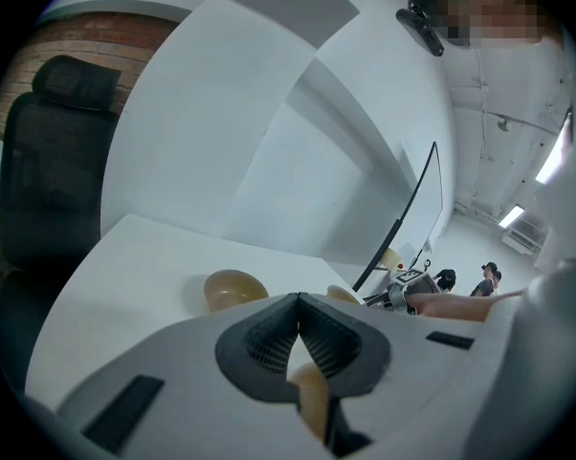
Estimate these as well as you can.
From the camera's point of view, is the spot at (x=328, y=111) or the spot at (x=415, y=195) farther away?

the spot at (x=415, y=195)

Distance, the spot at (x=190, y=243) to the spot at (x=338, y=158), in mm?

770 millimeters

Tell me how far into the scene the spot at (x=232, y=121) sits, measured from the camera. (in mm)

319 millimeters

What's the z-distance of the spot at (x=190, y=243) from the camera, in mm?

361 millimeters

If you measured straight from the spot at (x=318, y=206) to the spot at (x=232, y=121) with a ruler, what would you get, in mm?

599 millimeters

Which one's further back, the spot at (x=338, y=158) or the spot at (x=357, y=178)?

the spot at (x=357, y=178)

